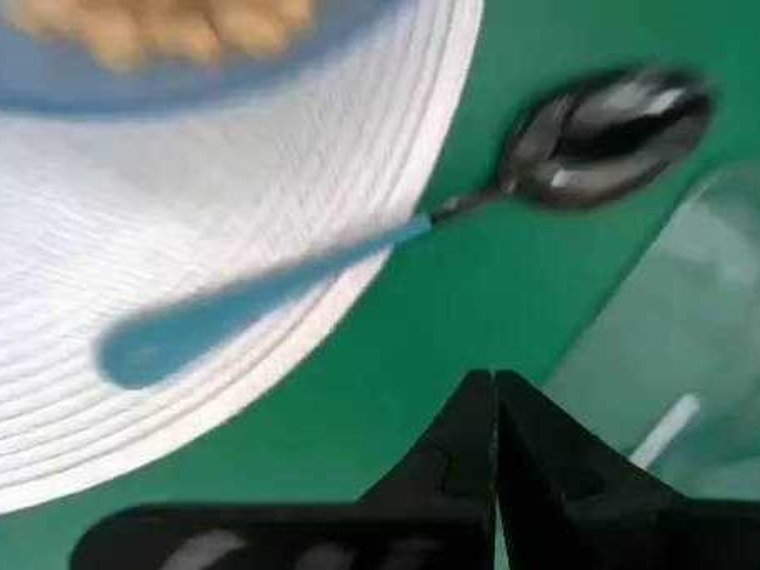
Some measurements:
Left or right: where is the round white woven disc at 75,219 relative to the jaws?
left

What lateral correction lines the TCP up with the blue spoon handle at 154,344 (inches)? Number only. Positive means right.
-3.9

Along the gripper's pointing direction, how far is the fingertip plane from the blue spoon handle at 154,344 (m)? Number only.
0.058

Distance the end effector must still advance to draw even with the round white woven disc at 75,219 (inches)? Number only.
2.3

